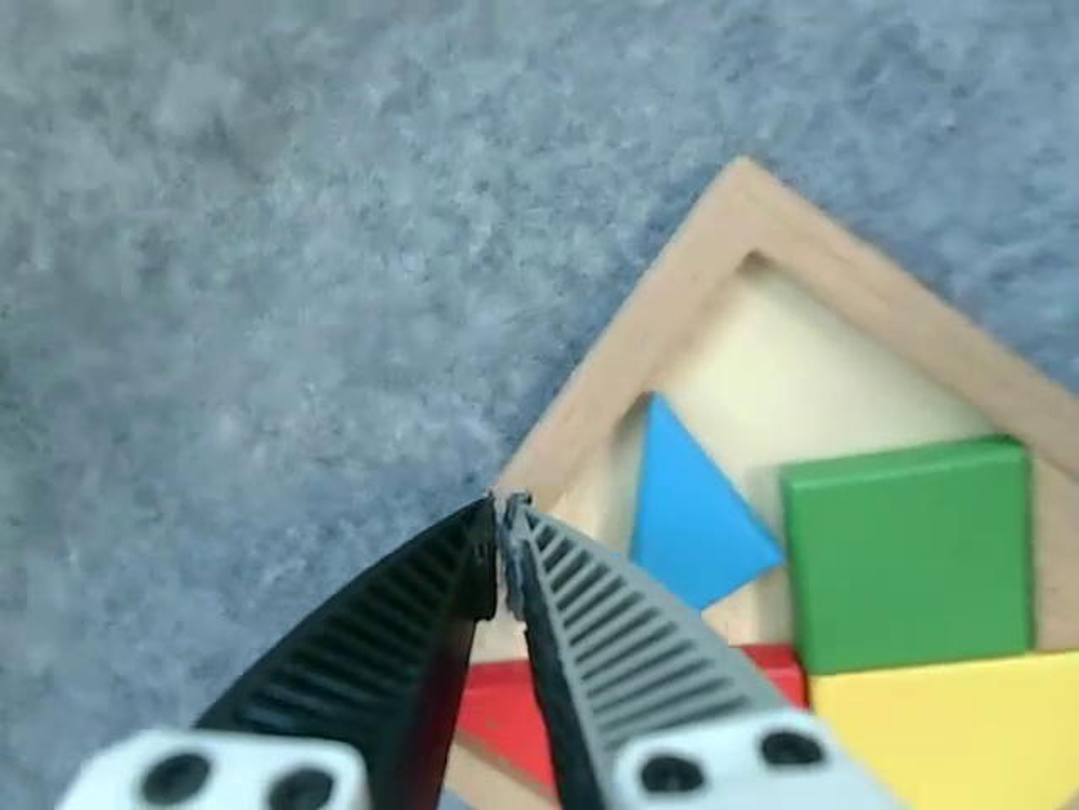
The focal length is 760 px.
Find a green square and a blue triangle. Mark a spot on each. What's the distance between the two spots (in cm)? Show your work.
Green square: at (907, 544), depth ≈ 12.0 cm
Blue triangle: at (698, 540), depth ≈ 12.7 cm
Difference across the image ≈ 3.2 cm
Depth difference = 12.7 − 12.0 = 0.7 cm
Distance = √(difference across the image² + depth difference²) = √(3.2² + 0.7²) = 3.3 cm
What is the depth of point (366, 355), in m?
0.13
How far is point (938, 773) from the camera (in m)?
0.13
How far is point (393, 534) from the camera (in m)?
0.14
